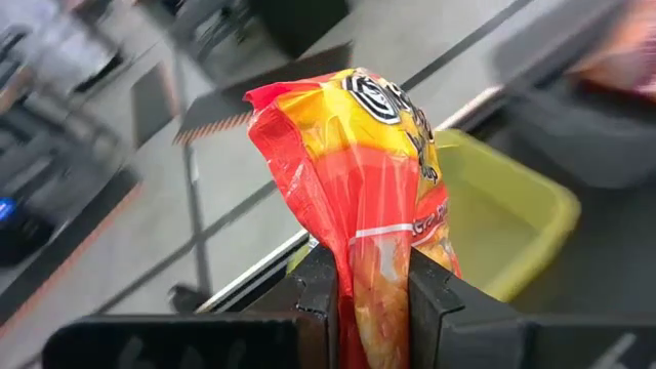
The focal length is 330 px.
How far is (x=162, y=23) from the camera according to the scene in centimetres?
235.6

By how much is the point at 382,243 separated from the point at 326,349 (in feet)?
0.091

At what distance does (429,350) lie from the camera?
0.064 meters

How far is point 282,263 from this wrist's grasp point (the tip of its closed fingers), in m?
0.262

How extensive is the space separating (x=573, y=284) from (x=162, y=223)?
218.8cm

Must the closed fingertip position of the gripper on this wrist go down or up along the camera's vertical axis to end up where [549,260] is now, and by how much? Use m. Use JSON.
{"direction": "down", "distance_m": 0.038}

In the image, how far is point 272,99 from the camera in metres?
0.090

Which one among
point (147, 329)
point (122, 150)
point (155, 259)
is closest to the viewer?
point (147, 329)

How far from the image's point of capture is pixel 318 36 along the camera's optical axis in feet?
7.596

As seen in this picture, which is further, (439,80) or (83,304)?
(83,304)

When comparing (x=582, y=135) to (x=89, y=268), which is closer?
(x=582, y=135)

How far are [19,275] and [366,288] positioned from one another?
3551 millimetres

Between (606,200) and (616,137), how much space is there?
6.1cm

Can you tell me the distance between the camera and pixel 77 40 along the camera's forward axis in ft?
12.503

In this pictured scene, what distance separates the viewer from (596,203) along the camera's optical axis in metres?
0.263

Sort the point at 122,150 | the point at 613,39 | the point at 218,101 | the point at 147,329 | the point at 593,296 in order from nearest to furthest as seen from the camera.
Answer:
the point at 147,329, the point at 593,296, the point at 613,39, the point at 218,101, the point at 122,150

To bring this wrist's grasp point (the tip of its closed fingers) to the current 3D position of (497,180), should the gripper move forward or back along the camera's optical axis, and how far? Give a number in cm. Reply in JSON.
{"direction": "forward", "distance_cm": 15.2}

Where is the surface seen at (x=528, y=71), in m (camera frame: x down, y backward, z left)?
(-0.113, -0.320, -0.192)

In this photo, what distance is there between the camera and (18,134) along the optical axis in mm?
2554

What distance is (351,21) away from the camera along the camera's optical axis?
2283mm

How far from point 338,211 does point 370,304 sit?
2.3cm

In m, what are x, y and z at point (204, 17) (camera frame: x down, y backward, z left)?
(-1.222, -2.375, 0.911)

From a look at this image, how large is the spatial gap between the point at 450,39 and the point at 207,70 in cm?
188.2

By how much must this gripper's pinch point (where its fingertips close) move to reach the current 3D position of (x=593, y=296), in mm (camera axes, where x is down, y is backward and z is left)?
(58, -123, -176)

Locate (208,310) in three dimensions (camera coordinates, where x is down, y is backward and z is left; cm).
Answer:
(13.9, -37.4, 13.8)

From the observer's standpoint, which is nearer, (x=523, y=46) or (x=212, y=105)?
(x=523, y=46)

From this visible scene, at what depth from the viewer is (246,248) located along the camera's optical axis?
5.235ft
